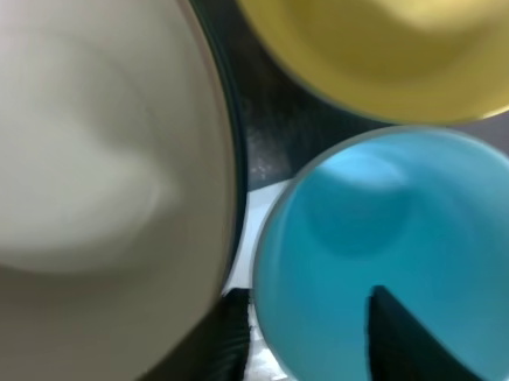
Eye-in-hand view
Q1. Is the blue cup at (411, 213) sitting left or right of the fingertips?
A1. Right.

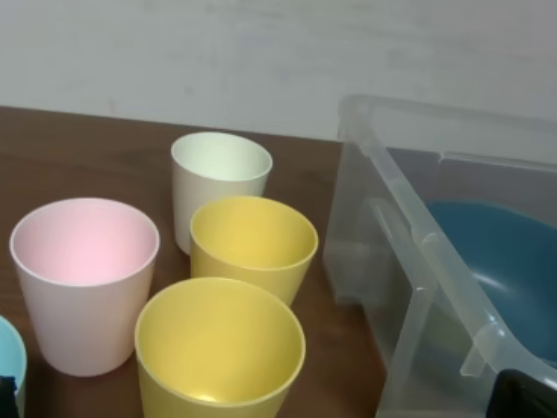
Q2. Is the white cup at (221, 162) sitting left or right of the fingertips?
A2. Left.

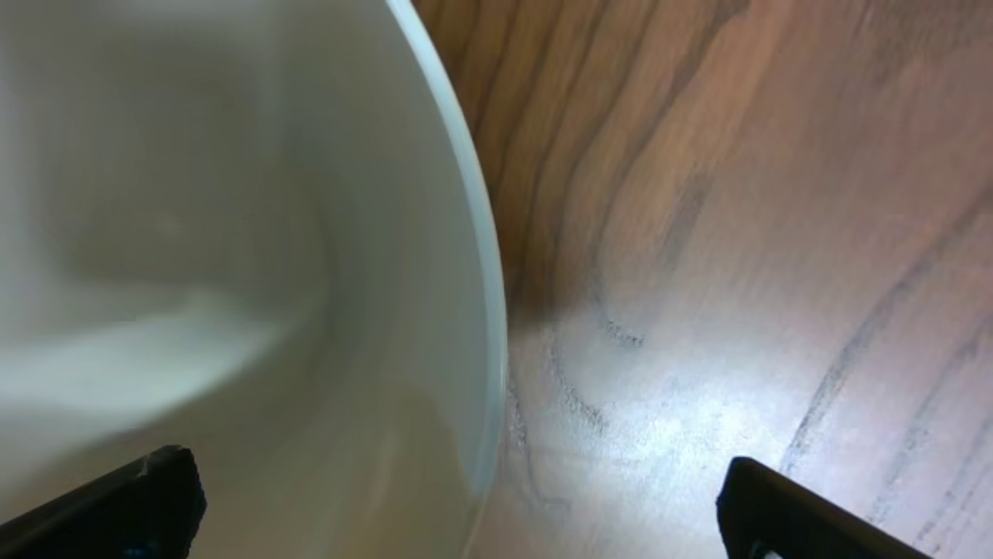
Q3. Is the white cup at (213, 270) sitting left or right of the fingertips?
A3. Left.

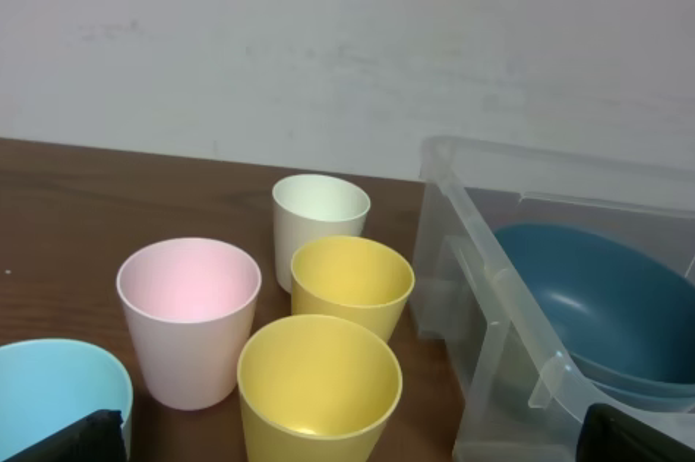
Q4. Is the blue cup at (28, 386) sitting left or right of the fingertips?
A4. Left.

